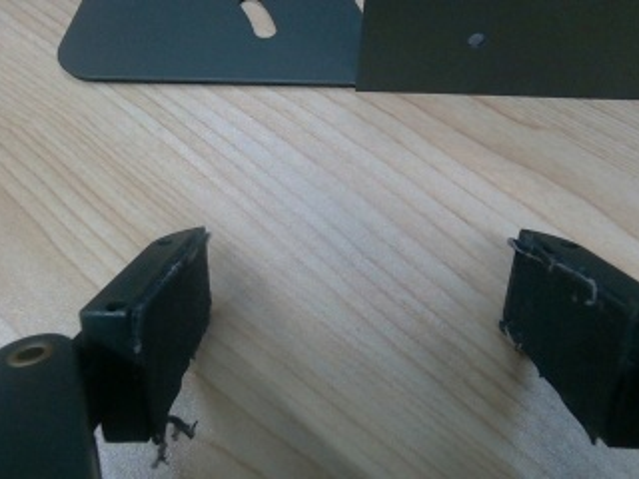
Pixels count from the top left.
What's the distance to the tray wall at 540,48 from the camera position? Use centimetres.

12.5 cm

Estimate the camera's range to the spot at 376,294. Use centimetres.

10.7 cm

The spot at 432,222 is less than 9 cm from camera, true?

no

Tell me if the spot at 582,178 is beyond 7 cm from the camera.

yes

